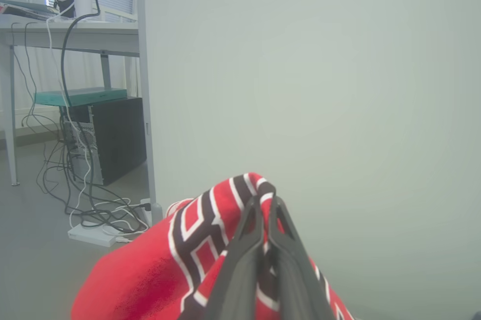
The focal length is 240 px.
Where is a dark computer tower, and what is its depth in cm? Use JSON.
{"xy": [110, 120], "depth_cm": 136.3}
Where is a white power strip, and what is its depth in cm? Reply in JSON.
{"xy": [90, 235], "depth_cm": 95.6}
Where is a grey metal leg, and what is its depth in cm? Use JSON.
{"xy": [8, 76], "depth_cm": 104.9}
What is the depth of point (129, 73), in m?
2.375
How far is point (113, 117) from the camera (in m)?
1.382
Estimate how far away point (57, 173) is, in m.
1.470
